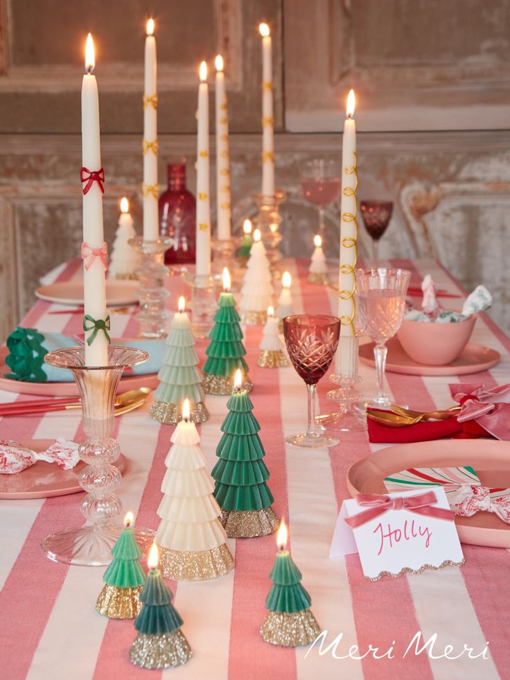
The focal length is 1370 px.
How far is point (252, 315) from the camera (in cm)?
244.6
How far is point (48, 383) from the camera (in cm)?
191.7
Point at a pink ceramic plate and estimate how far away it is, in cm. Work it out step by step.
Location: (412, 368)
Edge pixels: (359, 357), (497, 362)
Size in the image = sqrt((497 - 359)**2 + (362 - 357)**2) = 138 px
Real size ~ 20.9 cm
Depth = focal length * real size / size in the image = 1370 * 20.9 / 138 = 207.5 cm
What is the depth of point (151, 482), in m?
1.55
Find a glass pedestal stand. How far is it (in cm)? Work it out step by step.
Location: (97, 461)
Edge pixels: (91, 565), (111, 346)
Size in the image = sqrt((111 - 91)**2 + (565 - 346)**2) = 220 px
Real size ~ 21.7 cm
Depth = focal length * real size / size in the image = 1370 * 21.7 / 220 = 135.1 cm
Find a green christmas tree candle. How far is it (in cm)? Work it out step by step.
Location: (242, 472)
Edge pixels: (237, 371), (248, 537)
Size in the image = sqrt((248 - 237)**2 + (537 - 371)**2) = 166 px
Real size ~ 17.1 cm
Depth = focal length * real size / size in the image = 1370 * 17.1 / 166 = 141.1 cm
